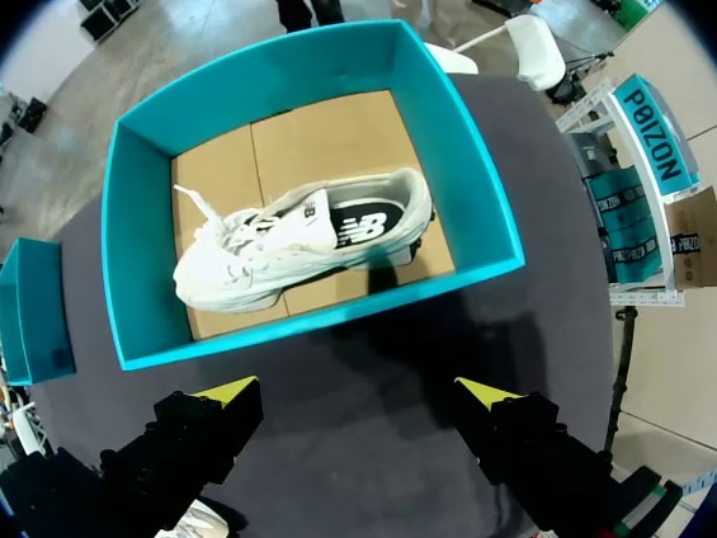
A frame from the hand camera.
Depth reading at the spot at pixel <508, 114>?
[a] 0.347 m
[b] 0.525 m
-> a
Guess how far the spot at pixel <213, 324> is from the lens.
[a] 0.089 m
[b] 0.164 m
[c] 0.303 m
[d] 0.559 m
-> c
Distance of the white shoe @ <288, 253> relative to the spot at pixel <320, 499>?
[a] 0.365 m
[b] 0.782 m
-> a
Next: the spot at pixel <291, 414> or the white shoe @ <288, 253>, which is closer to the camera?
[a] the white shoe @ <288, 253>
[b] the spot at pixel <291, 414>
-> a
